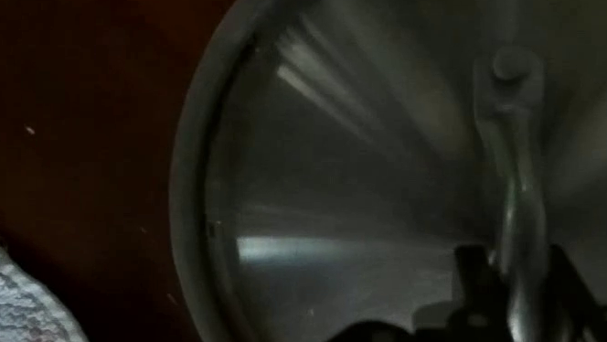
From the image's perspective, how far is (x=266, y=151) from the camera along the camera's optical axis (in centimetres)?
19.5

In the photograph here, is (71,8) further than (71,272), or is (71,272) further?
(71,272)

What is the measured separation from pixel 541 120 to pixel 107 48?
15.3 centimetres

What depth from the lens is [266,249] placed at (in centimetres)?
19.7

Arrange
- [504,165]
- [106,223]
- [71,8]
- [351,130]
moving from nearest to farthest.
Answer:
[504,165], [351,130], [71,8], [106,223]

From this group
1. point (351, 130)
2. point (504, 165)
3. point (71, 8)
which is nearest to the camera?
point (504, 165)

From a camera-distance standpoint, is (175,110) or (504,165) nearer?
(504,165)

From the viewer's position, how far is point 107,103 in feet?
0.837

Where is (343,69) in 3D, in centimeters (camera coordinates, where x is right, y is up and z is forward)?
(1.1, 2.8, 18.8)

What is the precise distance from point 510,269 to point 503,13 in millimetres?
69

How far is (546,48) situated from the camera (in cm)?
17.7

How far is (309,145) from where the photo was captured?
19.2 centimetres

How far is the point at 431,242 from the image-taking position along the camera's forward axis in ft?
0.610

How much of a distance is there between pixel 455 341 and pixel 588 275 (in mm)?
83

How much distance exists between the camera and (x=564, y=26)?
17.5cm

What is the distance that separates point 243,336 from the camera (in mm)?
200

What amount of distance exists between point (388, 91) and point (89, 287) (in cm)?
15.6

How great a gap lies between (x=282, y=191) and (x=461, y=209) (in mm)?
51

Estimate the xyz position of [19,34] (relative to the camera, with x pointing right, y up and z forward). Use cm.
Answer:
(-9.6, 4.6, 25.0)

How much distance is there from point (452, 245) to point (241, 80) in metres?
0.075

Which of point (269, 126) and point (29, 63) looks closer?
point (269, 126)

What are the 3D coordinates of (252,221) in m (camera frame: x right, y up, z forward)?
(-0.014, -0.015, 0.197)

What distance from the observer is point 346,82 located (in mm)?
188
